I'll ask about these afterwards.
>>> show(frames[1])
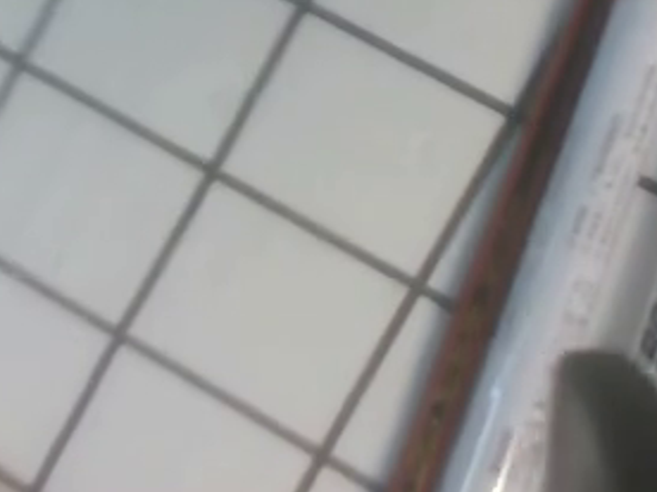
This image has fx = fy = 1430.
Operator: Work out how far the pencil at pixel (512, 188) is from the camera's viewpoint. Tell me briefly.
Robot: Roughly 29.8 cm.
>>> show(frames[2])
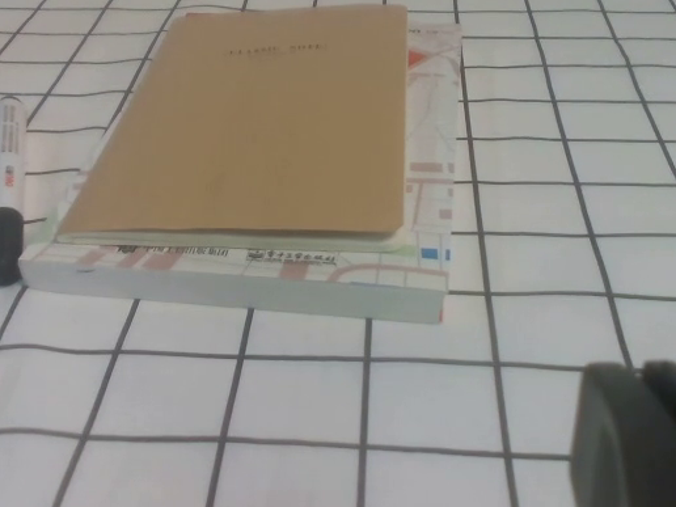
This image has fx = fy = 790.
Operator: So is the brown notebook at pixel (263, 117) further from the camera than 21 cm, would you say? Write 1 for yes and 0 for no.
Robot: 1
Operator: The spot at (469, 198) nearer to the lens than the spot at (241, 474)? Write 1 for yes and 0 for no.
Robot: 0
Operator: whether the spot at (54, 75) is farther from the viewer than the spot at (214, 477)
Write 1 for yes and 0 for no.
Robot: 1
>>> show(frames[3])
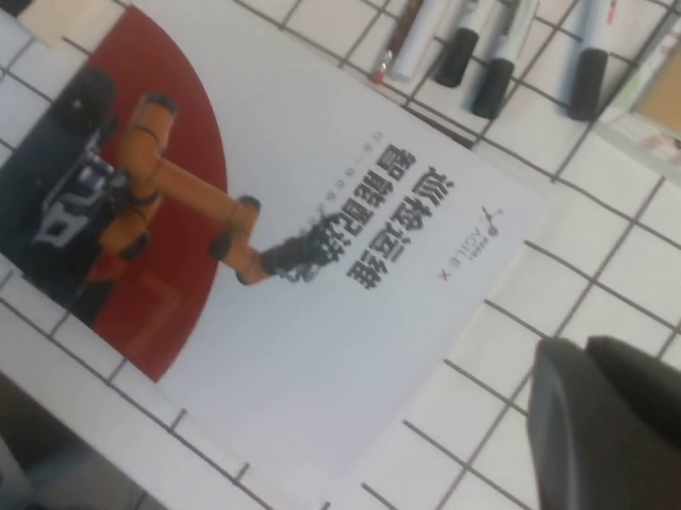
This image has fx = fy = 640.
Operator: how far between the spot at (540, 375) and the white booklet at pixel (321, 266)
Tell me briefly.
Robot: Around 26.0 cm.
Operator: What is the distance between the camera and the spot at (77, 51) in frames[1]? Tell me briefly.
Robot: Approximately 31.4 cm.
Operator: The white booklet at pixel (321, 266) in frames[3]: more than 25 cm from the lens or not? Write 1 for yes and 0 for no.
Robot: 1
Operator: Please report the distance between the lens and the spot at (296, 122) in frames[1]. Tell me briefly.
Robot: 30.6 cm.
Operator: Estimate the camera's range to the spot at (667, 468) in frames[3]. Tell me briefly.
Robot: About 7.4 cm.
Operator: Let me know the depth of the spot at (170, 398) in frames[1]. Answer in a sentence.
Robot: The camera is 30.8 cm from the spot at (170, 398) in frames[1].
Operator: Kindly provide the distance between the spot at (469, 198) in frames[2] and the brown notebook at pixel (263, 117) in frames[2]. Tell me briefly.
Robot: About 10.6 cm apart.
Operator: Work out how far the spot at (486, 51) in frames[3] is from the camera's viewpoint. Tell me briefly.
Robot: About 38.1 cm from the camera.
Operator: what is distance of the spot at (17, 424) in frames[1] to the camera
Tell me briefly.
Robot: About 31.1 cm.
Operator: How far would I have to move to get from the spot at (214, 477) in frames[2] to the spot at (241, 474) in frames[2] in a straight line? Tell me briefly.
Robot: Roughly 0.9 cm.
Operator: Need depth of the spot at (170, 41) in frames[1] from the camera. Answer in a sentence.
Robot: The spot at (170, 41) in frames[1] sits about 31.1 cm away.
